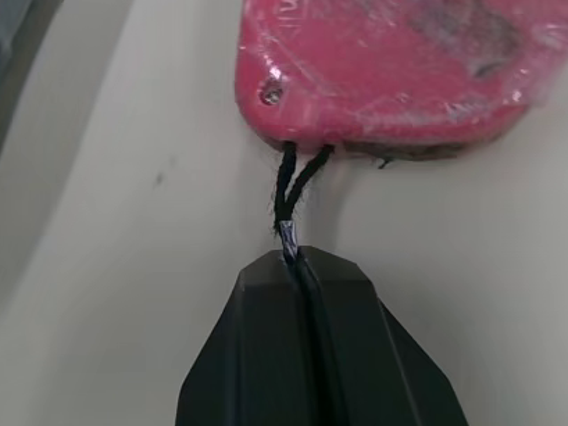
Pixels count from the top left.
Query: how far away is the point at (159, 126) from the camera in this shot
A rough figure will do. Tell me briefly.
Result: Somewhere near 11 cm.
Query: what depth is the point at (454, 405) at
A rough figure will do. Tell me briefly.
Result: 7 cm, roughly.
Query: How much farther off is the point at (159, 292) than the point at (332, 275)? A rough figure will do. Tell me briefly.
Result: Roughly 2 cm farther from the camera.
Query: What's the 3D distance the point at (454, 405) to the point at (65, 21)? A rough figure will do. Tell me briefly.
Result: It's about 11 cm.
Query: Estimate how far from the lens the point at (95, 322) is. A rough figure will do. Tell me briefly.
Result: Somewhere near 10 cm.
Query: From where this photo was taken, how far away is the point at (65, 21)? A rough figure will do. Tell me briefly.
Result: About 12 cm from the camera.
